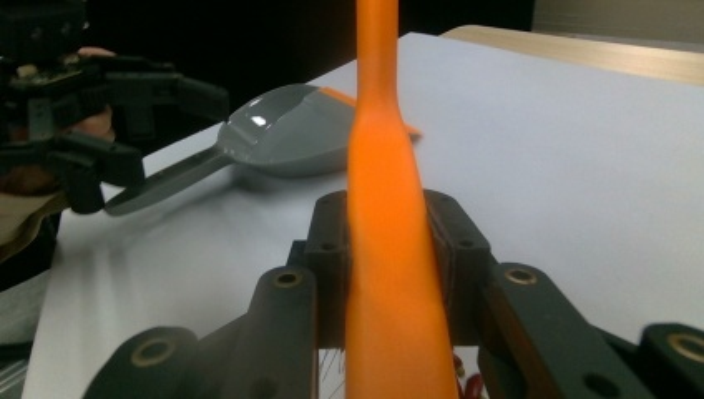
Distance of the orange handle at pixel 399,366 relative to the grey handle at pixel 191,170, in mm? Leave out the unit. 287
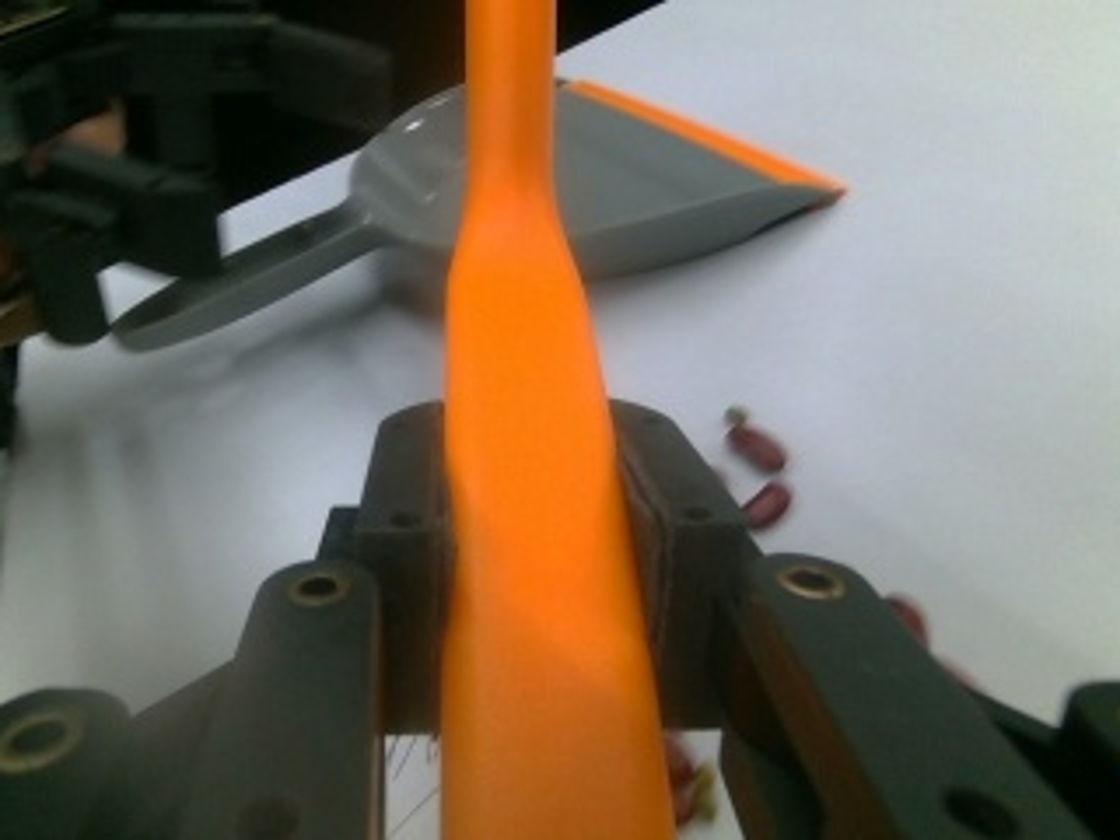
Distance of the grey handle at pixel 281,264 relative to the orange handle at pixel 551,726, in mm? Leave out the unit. 247
